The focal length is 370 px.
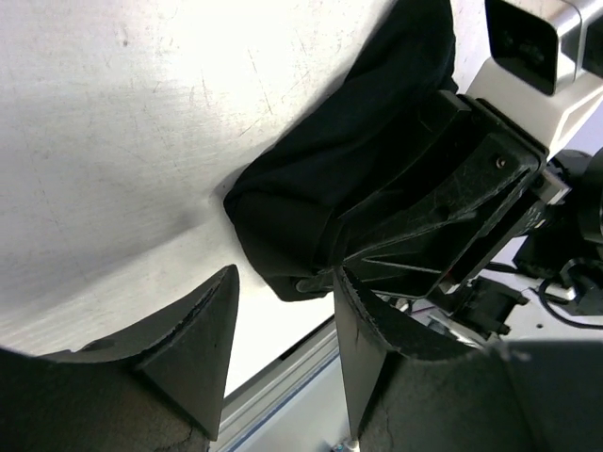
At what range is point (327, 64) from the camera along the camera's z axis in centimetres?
17.8

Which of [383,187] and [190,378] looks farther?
[383,187]

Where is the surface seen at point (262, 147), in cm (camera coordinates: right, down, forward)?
(-1.7, -3.9, 17.3)

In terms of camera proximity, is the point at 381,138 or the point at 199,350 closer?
the point at 199,350

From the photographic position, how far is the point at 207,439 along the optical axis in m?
0.10

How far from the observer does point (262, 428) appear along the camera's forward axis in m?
0.38

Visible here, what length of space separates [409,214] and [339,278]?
0.07 metres

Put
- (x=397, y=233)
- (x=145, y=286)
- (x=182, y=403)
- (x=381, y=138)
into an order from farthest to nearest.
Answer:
1. (x=381, y=138)
2. (x=397, y=233)
3. (x=145, y=286)
4. (x=182, y=403)

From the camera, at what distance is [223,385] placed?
12.2 centimetres

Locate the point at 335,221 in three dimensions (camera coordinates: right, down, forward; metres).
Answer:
(0.017, -0.004, 0.178)

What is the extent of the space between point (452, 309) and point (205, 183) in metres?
0.47

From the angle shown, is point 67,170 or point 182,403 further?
point 67,170

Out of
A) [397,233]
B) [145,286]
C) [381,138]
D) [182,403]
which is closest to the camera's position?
[182,403]

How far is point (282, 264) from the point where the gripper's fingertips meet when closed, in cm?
2.7

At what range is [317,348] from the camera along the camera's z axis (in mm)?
391

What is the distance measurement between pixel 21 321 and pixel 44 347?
0.02m

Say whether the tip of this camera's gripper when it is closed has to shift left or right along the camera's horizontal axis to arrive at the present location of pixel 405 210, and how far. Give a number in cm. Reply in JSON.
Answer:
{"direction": "right", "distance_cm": 5.9}

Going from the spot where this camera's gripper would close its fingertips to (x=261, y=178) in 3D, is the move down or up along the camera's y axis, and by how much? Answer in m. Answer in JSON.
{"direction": "up", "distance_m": 0.041}

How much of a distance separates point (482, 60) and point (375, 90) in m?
0.20

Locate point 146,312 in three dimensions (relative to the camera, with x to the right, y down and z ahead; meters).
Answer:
(-0.071, 0.038, 0.170)

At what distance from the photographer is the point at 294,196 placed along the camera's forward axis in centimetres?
18.1

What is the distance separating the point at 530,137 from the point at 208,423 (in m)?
0.19

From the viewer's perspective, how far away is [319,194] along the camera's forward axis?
19.0cm

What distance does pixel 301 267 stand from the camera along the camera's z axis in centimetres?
17.3

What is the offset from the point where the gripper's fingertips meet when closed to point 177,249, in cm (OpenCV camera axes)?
(-4.9, -0.9, 1.6)

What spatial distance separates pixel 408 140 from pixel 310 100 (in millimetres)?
59

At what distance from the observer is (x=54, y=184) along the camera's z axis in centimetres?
11.2
